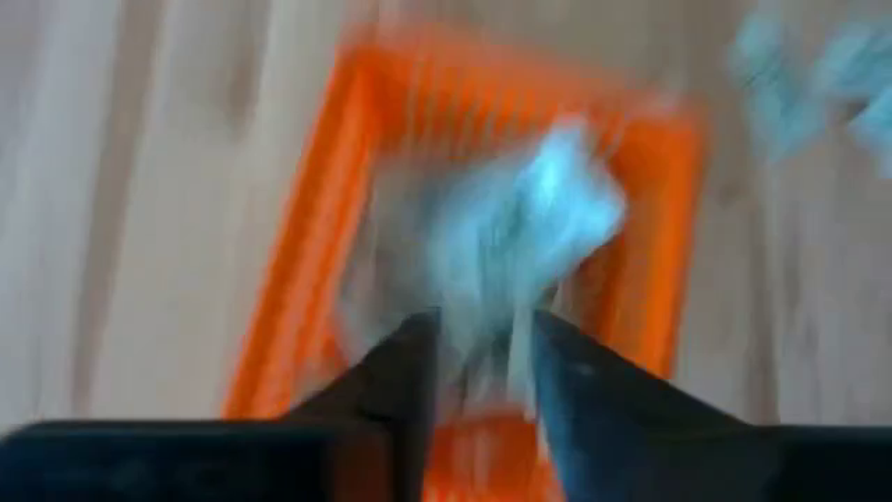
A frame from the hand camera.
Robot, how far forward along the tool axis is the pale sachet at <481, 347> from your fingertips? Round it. 4cm
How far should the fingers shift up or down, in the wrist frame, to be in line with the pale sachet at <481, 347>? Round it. down: 3cm
